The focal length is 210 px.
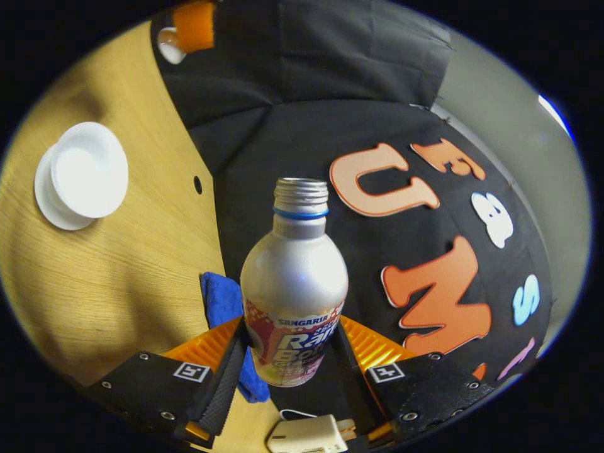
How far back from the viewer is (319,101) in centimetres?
69.8

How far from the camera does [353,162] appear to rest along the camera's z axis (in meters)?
0.565

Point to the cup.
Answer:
[89,170]

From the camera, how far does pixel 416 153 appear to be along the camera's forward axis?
59.6cm

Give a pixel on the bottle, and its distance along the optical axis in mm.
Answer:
[292, 283], 85 mm

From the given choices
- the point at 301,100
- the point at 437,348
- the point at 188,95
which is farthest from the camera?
the point at 301,100

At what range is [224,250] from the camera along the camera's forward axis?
0.464 meters

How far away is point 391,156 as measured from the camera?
57.6 centimetres

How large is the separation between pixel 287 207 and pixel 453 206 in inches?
23.55

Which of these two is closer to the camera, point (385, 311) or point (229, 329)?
point (229, 329)

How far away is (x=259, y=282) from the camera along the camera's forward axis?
90 millimetres

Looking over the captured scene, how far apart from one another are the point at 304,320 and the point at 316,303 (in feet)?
0.040

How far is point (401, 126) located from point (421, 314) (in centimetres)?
80.1

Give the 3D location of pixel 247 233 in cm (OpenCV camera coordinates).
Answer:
(-13.0, 1.8, 47.2)

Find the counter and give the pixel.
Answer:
(92, 283)

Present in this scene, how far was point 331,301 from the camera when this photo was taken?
0.296ft

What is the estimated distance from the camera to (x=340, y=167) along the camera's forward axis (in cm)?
55.6

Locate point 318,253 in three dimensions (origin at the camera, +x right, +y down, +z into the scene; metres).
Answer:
(0.008, 0.014, 0.093)

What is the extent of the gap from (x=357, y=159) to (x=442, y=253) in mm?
387

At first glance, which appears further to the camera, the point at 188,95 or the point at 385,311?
the point at 188,95
